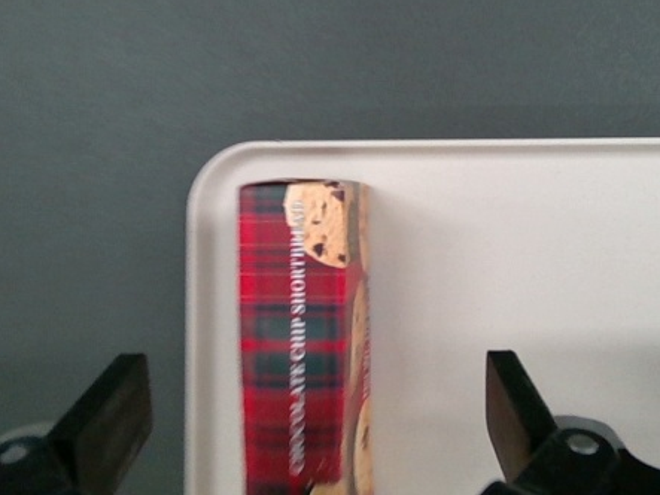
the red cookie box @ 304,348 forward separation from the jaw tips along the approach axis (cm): 2.2
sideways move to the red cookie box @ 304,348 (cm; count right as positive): -0.4
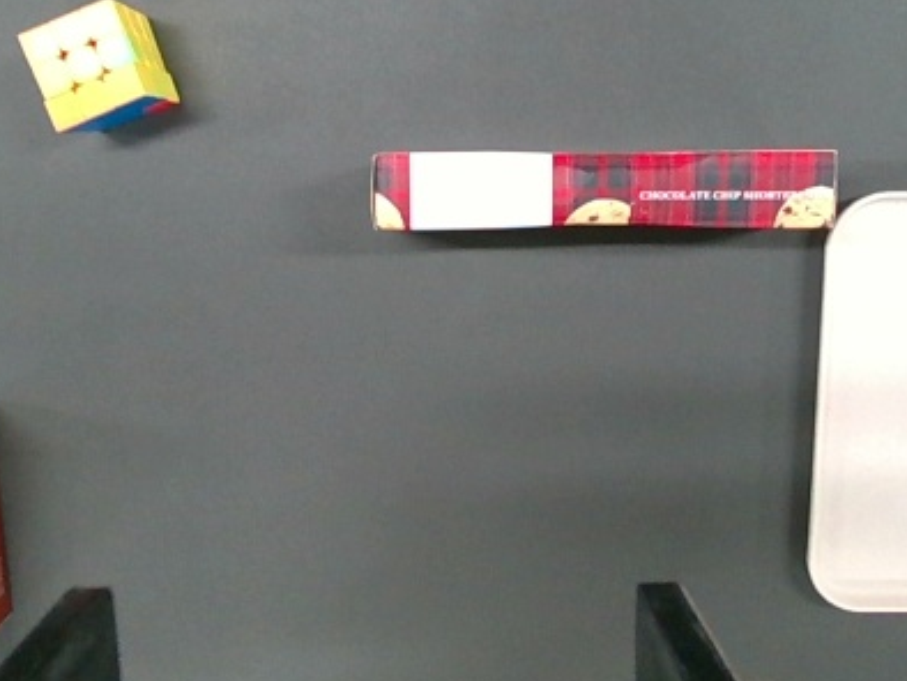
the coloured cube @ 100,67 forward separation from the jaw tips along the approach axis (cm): 34.1
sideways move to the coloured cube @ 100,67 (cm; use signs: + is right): -16.6
